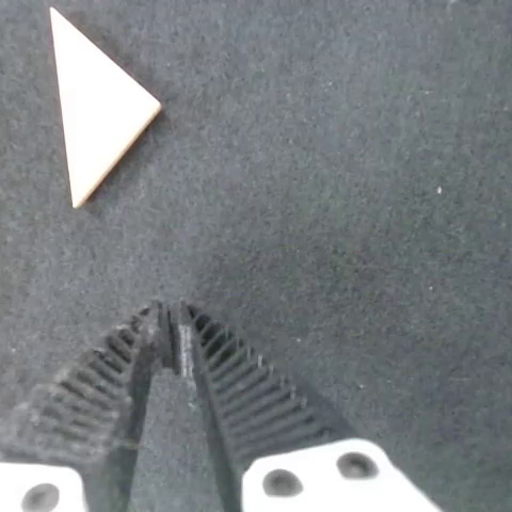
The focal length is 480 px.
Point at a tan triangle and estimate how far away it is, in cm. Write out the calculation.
Location: (101, 101)
Opposite edges: (61, 108), (152, 97)
Size in the image = sqrt((152 - 61)**2 + (108 - 97)**2) = 92 px
Physical size ~ 2.3 cm
Depth = focal length * physical size / size in the image = 480 * 2.3 / 92 = 12.0 cm
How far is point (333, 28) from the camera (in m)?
0.127
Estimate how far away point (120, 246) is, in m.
0.135
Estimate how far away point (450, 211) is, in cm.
13.6
